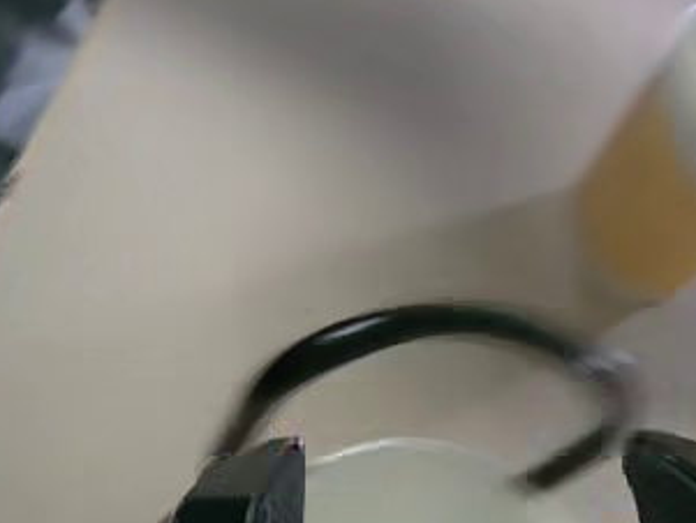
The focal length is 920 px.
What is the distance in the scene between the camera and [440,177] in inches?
13.15

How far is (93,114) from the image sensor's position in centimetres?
30.1

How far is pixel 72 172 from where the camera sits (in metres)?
0.289

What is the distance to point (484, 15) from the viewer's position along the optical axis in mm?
384

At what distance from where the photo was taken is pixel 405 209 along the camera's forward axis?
32.1cm

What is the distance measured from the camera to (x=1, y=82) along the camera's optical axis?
859 mm

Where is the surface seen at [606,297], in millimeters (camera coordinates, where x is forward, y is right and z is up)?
(330, 95, -14)

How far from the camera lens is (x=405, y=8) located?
371mm

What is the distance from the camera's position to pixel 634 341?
32.4cm

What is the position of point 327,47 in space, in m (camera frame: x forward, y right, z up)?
(0.348, -0.007, 0.078)

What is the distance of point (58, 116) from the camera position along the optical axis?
29.7cm
